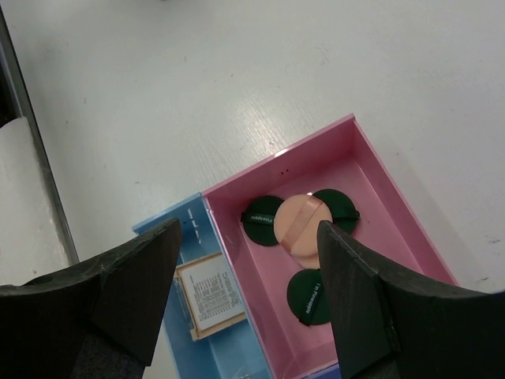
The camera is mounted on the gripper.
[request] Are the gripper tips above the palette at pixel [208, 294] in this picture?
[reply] Yes.
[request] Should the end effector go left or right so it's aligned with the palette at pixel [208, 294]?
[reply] From what I can see, left.
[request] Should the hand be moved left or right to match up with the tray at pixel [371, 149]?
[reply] Right, that's it.
